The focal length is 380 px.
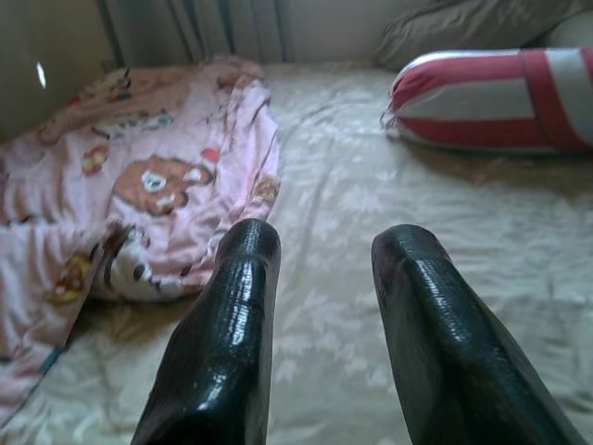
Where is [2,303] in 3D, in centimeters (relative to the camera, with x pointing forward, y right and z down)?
(46.5, -36.8, 10.0)

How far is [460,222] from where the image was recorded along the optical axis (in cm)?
63.9

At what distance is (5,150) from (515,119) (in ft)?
3.623

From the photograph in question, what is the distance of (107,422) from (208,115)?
2.589 feet

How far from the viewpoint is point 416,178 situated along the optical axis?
756mm

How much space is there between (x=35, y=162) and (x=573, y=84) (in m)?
1.105

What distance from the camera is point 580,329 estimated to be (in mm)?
461

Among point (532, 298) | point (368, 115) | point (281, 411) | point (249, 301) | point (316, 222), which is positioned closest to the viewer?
point (249, 301)

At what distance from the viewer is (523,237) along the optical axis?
1.967 ft

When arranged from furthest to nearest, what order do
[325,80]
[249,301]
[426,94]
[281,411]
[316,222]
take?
[325,80]
[426,94]
[316,222]
[281,411]
[249,301]

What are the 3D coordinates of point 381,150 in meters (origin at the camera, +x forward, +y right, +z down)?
(0.852, 0.191, -0.167)

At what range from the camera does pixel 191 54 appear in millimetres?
1439

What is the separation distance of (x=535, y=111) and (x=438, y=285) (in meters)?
0.795

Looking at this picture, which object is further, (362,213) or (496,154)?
(496,154)

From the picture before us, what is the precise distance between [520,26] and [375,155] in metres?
0.738

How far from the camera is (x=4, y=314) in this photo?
0.461m

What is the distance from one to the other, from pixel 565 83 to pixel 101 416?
0.893 m

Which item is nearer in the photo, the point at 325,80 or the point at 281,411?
the point at 281,411

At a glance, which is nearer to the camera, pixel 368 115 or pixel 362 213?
pixel 362 213

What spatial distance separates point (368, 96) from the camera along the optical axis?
1115mm

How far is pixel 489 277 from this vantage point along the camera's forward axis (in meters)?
0.537

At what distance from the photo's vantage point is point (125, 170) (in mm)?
794

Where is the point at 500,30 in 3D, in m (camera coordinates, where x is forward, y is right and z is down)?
(1.143, 0.630, -0.600)
